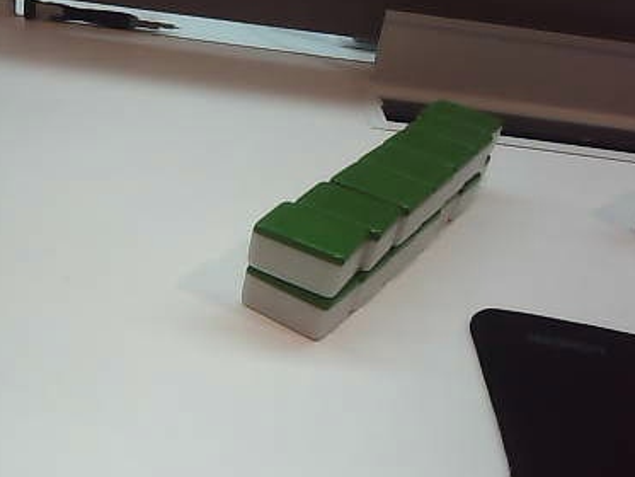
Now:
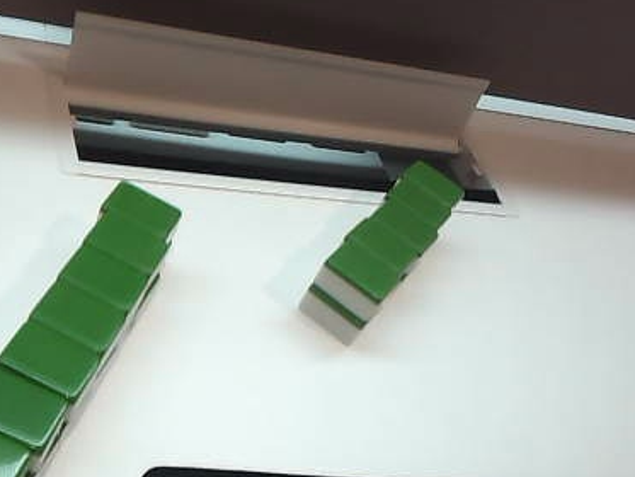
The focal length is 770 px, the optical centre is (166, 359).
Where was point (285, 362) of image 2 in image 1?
[628, 264]
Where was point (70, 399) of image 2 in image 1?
[404, 209]
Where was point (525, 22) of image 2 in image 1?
out of view
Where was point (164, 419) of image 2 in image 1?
[494, 284]
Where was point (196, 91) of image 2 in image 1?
[502, 84]
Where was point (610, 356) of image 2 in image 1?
out of view
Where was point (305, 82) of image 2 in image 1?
[620, 73]
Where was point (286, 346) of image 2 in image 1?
[628, 254]
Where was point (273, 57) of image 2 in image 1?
[584, 46]
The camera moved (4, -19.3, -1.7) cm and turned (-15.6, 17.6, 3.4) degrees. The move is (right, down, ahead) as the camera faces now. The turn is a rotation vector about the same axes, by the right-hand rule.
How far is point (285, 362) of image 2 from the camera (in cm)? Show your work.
Match in image 1: (628, 264)
Lens distortion: small
With the camera's turn undone = (628, 264) rotated by (15.6, -17.6, -3.4) degrees = (357, 43)
Shift in y = 43 - 362 = -319 px
Pixels from centre = 43 - 359 = -316 px
Depth = (focal length × move down - pixels from centre × move ahead) / shift = (770 × (-19.3) - (-316) × (-1.7)) / (-319) = (-14861 - 537.2) / (-319) = -15398.2 / (-319) = 48.3 cm
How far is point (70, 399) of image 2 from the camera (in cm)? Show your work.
Match in image 1: (404, 209)
Lens distortion: small
With the camera's turn undone = (404, 209) rotated by (15.6, -17.6, -3.4) degrees = (154, -23)
Shift in y = -23 - 399 = -422 px
Pixels from centre = -23 - 359 = -382 px
Depth = (focal length × move down - pixels from centre × move ahead) / shift = (770 × (-19.3) - (-382) × (-1.7)) / (-422) = (-14861 - 649.4) / (-422) = -15510.4 / (-422) = 36.8 cm
